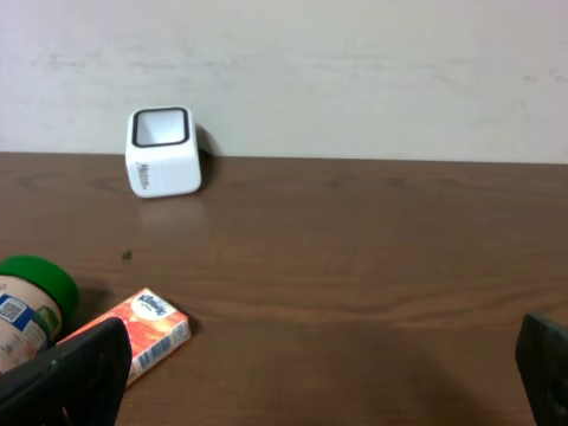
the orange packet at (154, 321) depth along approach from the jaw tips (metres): 0.149
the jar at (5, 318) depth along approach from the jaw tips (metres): 0.117
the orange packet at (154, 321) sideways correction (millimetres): left: 121
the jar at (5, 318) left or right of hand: left
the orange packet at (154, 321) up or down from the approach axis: down
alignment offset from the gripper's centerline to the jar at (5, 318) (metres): left: 0.198; down: 0.090
